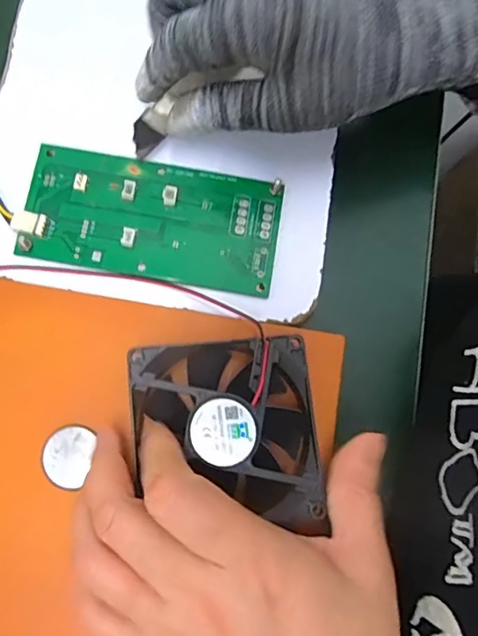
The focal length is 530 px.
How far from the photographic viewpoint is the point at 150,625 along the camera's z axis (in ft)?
0.60

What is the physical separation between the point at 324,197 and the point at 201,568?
7.77 inches

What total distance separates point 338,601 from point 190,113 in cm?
21.8

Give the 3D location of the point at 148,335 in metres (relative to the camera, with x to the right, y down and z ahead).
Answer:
(-0.048, 0.009, 0.266)

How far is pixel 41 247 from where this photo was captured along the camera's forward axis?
0.879 feet

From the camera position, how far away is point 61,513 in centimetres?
24.7

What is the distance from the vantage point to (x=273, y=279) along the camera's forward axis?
28.0cm

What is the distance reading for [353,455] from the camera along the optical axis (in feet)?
0.74

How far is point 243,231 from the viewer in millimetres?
282

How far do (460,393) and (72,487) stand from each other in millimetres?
181

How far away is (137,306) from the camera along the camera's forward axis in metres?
0.27

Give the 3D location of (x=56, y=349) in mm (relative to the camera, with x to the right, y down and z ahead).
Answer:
(-95, 17, 262)

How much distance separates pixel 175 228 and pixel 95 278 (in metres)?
0.05

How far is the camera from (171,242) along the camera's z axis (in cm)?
27.6

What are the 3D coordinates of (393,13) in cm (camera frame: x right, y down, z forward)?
(6.1, -12.4, 22.1)

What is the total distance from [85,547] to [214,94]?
20.4cm

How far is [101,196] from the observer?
276 mm

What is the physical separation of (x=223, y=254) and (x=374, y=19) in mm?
122
